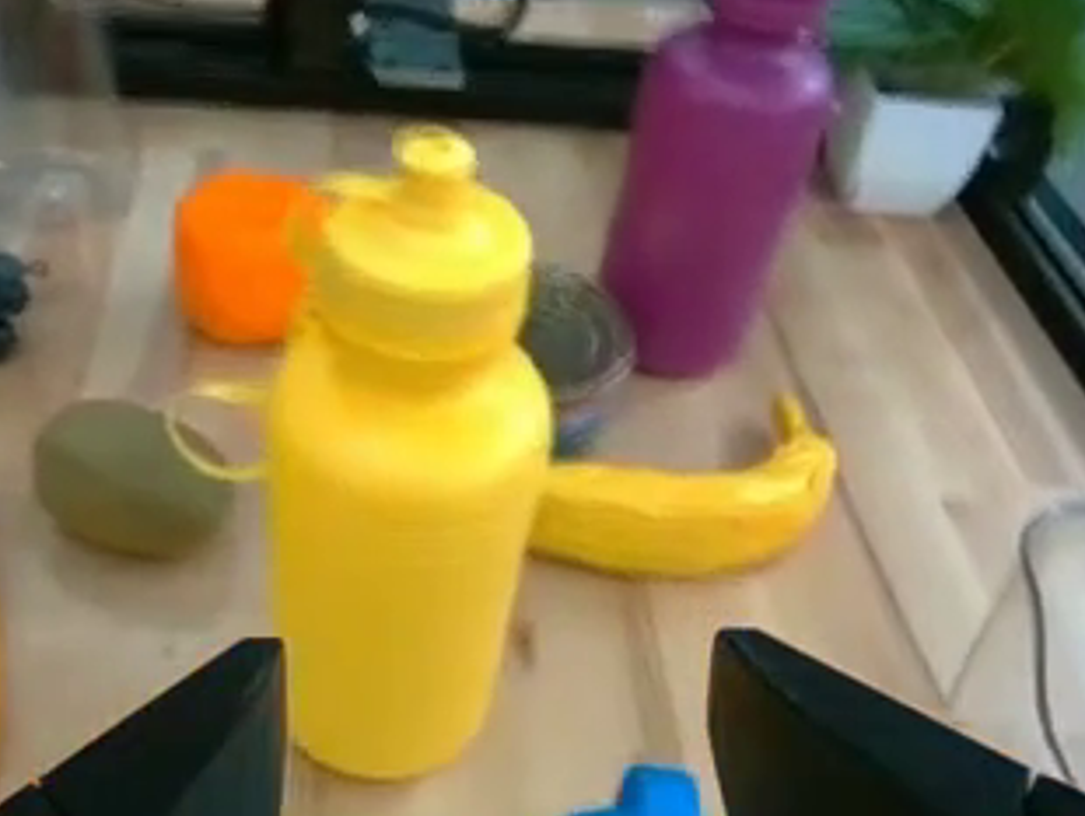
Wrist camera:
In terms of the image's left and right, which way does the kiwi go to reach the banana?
right

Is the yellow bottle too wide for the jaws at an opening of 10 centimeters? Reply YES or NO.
NO

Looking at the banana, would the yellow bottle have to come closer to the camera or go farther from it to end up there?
farther

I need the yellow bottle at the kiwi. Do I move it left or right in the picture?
left

